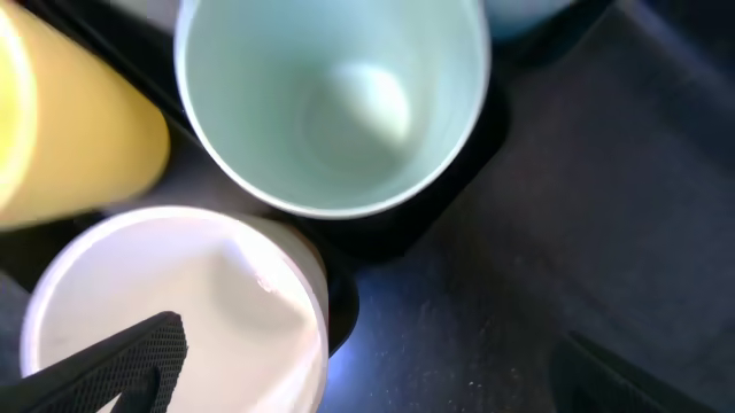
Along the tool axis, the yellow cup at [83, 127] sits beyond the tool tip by 32 millimetres.
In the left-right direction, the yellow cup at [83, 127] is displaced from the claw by 80 millimetres left.
